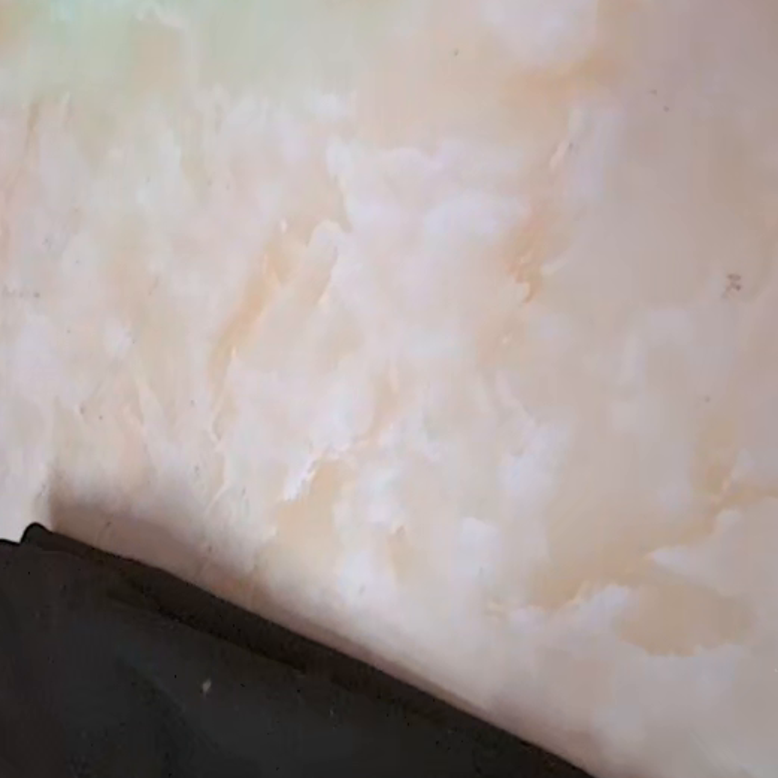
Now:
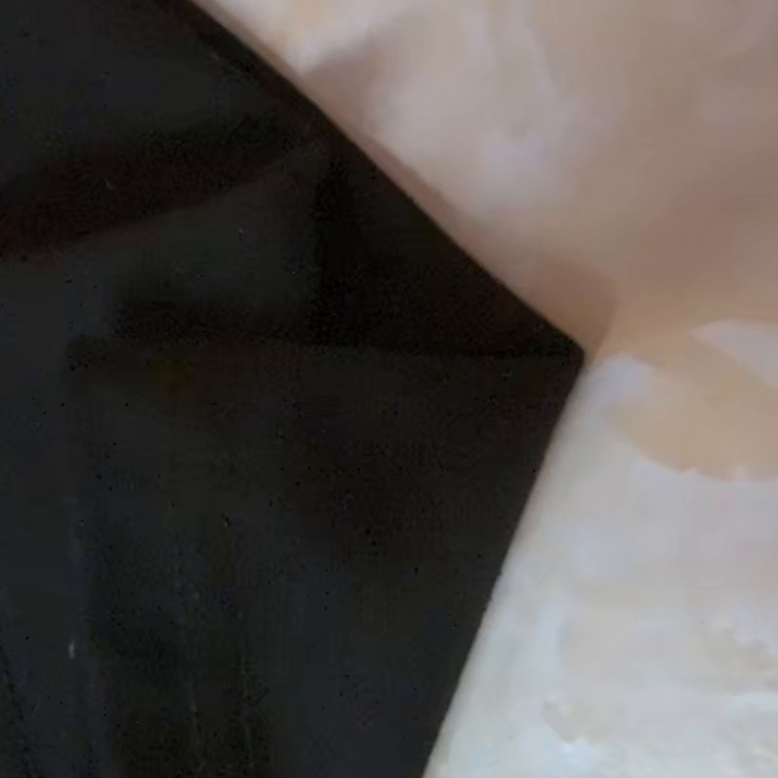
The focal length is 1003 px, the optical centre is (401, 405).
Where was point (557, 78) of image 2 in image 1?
[529, 419]
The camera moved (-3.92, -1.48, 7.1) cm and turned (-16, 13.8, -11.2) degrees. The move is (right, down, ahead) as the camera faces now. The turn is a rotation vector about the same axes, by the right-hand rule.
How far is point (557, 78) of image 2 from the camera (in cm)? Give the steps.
Match in image 1: (529, 419)
Lens distortion: small, but non-square pixels can throw off triangulation
Depth by eye: about 13.4 cm
